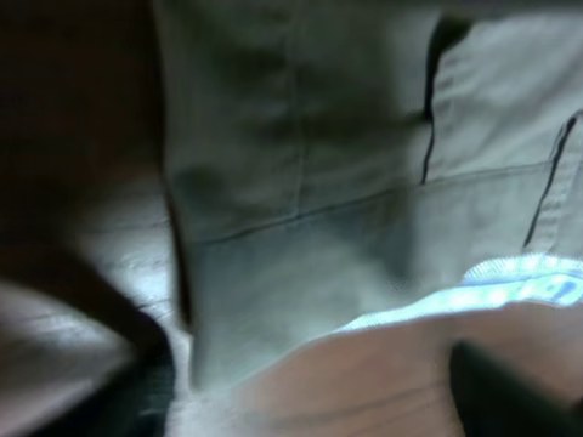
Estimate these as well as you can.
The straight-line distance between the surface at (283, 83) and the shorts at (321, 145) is 1.6 cm.
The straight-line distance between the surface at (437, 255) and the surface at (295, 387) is 6.2 cm.
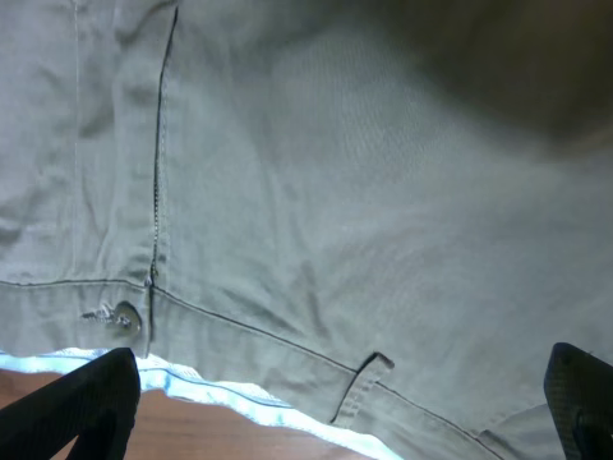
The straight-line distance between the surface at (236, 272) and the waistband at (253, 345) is 4.1 cm.
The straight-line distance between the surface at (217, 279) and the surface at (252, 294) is 1.7 cm.
